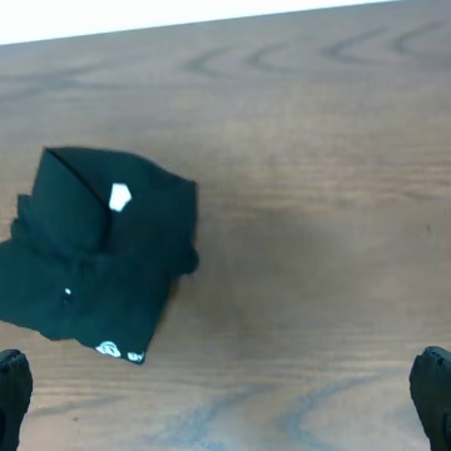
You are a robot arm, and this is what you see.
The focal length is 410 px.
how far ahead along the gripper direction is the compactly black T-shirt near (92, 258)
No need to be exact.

~0.27 meters.

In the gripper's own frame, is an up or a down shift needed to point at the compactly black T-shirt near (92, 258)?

Down.

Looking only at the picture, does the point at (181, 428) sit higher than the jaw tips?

No.

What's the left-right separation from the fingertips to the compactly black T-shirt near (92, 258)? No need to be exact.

0.13 meters to the left.

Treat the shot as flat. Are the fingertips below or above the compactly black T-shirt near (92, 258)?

Below.

